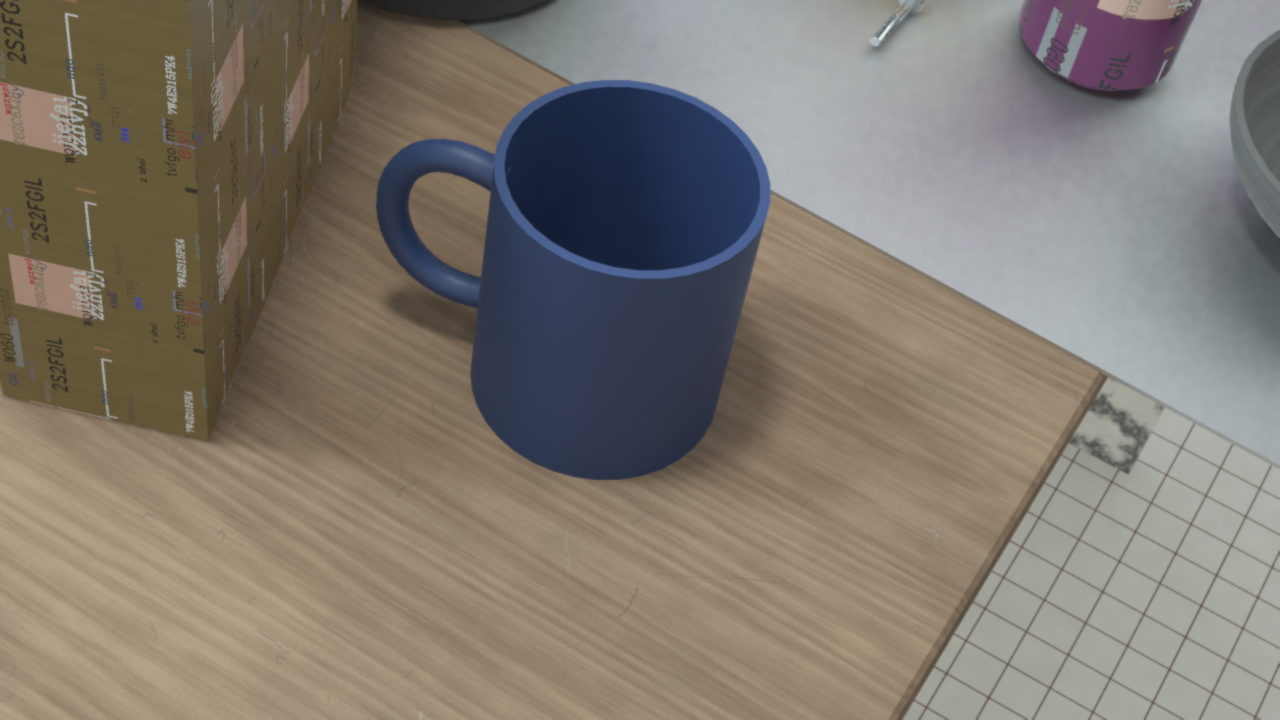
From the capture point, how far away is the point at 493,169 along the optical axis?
22.20 inches

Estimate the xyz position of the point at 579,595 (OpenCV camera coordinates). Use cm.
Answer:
(-1.8, 6.8, 58.5)

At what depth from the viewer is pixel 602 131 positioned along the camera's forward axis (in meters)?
0.60

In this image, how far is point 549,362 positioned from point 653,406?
3.5cm

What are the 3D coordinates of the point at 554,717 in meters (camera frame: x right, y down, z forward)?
(-0.024, 0.099, 0.558)

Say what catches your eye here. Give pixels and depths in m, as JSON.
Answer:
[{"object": "mug", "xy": [579, 323], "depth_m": 0.560}]

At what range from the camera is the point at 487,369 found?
0.61 meters

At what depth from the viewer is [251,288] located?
614 millimetres

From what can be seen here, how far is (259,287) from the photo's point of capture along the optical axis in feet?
2.05

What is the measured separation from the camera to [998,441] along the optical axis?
644mm

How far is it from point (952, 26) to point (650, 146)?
0.21m

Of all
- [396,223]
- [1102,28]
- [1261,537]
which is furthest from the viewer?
[1261,537]

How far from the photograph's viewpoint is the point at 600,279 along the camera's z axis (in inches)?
21.47

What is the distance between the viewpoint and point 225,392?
2.002ft

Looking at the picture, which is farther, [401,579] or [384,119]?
[384,119]

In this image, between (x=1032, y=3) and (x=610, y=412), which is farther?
(x=1032, y=3)

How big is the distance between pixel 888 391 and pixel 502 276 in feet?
0.48

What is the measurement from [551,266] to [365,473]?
9.9 centimetres
